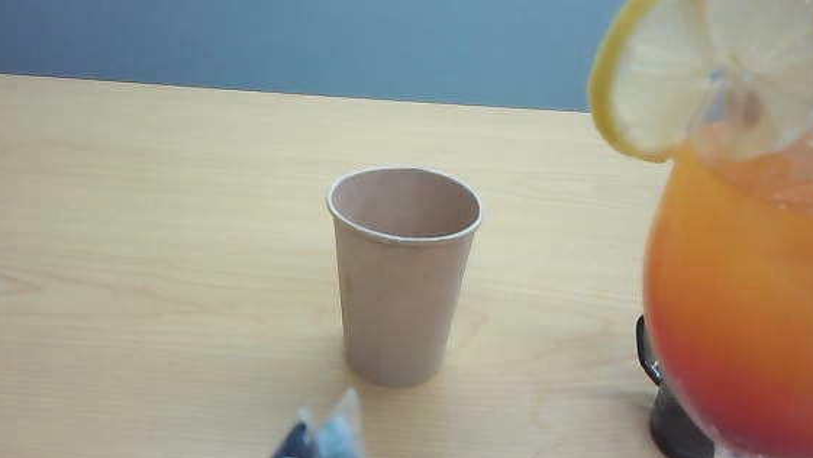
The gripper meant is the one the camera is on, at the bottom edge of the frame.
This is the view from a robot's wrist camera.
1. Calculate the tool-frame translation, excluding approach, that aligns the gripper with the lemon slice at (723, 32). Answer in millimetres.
Right: 88 mm, up: 37 mm.
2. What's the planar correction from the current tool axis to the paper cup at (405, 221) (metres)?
Right: 0.022 m, down: 0.106 m.
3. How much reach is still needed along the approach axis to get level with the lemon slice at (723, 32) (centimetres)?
Around 8.6 cm.
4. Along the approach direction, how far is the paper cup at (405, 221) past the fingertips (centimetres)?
Around 23.3 cm.
